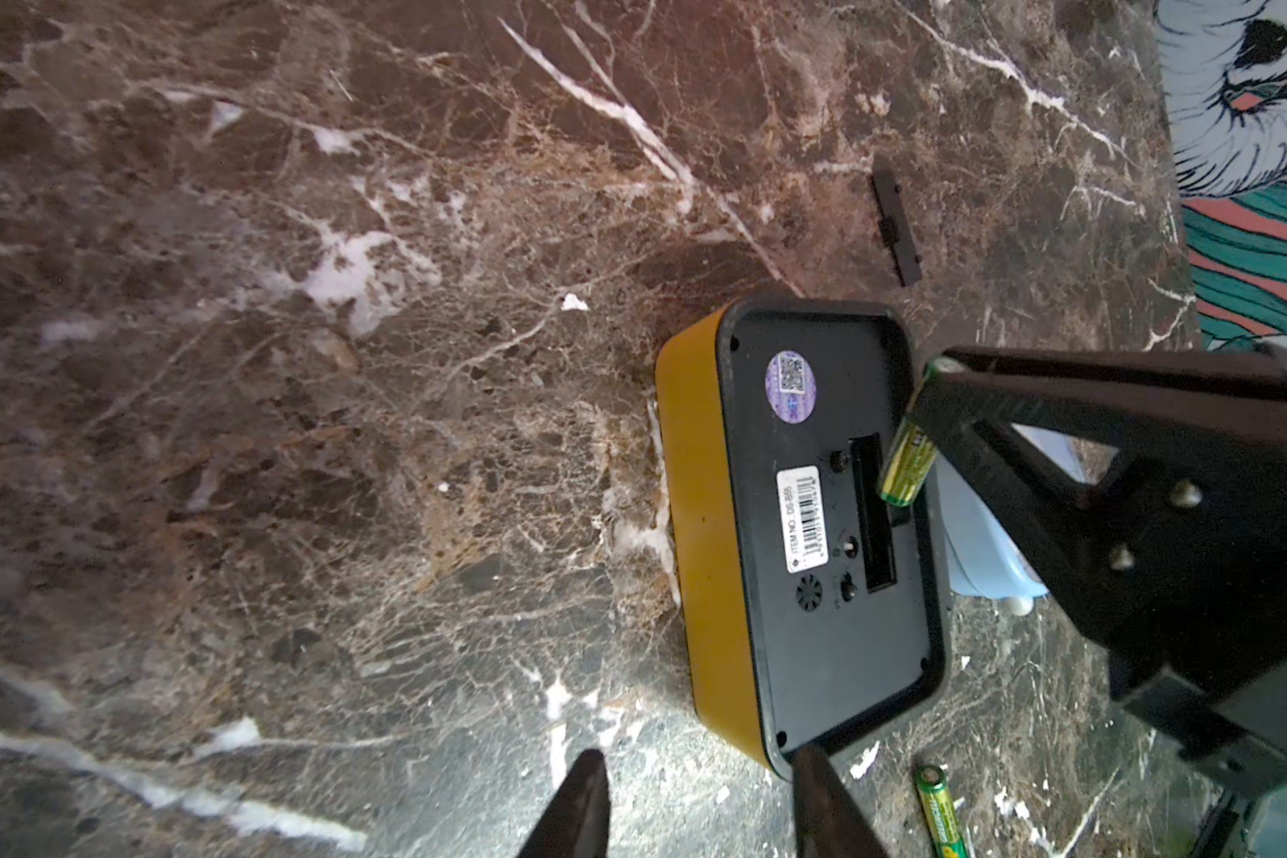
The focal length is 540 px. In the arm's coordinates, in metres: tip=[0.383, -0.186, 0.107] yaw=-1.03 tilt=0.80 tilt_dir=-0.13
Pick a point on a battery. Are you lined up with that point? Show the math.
Battery: at (933, 790)
Going straight down, the gripper lands at: (542, 675)
Gap right in the picture ≈ 0.183 m
Gap up in the picture ≈ -0.069 m
Picture right, in the arm's axes = (cos(yaw), sin(yaw)) = (cos(-1.03), sin(-1.03)) = (0.515, -0.857)
Picture up, in the arm's axes = (-sin(yaw), cos(yaw)) = (0.857, 0.515)
Move = gap right * picture right + gap up * picture up = 0.183 * (0.515, -0.857) + (-0.069) * (0.857, 0.515) = (0.035, -0.192) m
Target = tip + move = (0.383, -0.186) + (0.035, -0.192) = (0.418, -0.378) m
Length of the move = sqrt(0.035^2 + (-0.192)^2) = 0.195 m
Lined up (within 0.02 m)? 0.195 >= 0.02, so no
